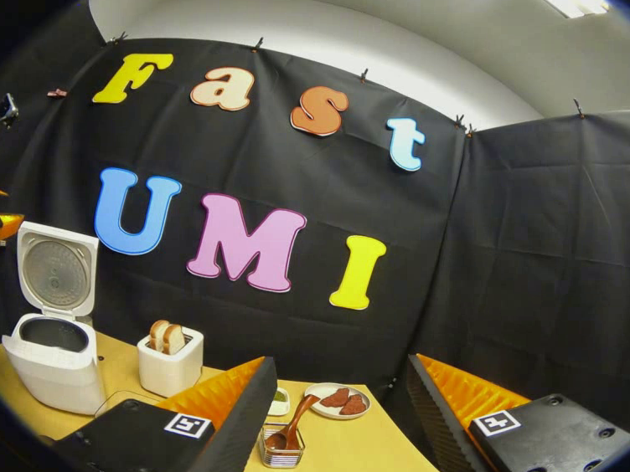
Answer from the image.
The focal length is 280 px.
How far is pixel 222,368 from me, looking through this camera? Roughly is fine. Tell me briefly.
I'd estimate 85 cm.

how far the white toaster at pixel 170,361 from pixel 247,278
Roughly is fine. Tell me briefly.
Around 43 cm, point to point.

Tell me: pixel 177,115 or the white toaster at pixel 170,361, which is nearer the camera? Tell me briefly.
That would be the white toaster at pixel 170,361.

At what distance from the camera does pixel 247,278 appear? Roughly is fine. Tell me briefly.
It's about 88 cm away.

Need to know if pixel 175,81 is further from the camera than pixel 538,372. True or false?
true

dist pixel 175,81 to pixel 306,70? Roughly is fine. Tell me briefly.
They're about 55 cm apart.

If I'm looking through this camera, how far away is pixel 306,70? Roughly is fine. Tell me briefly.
The camera is 92 cm from pixel 306,70.

